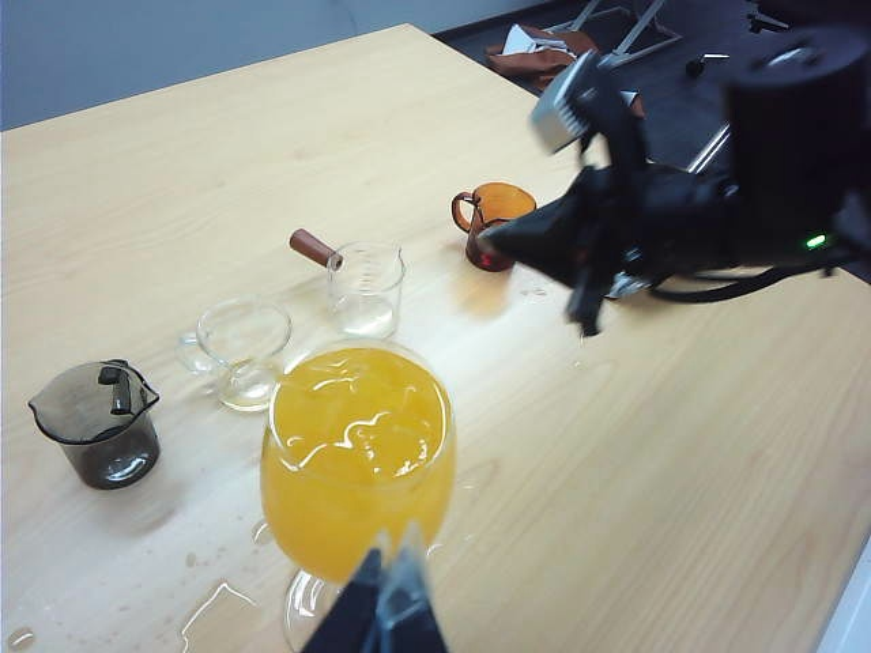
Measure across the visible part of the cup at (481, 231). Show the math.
Real size ≈ 7.8 cm
Endpoints: (470, 261), (502, 183)
Size in pixels = √((502 − 470)² + (261 − 183)²) = 84 px
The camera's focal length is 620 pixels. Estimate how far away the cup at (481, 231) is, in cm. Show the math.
Distance = focal length × real size ÷ size in pixels = 620 × 7.8 ÷ 84 = 57.6 cm
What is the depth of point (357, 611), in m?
0.083
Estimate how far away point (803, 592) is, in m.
0.408
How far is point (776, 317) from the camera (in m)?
0.591
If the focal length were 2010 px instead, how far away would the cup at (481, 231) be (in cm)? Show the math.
Distance = focal length × real size ÷ size in pixels = 2010 × 7.8 ÷ 84 = 186.6 cm
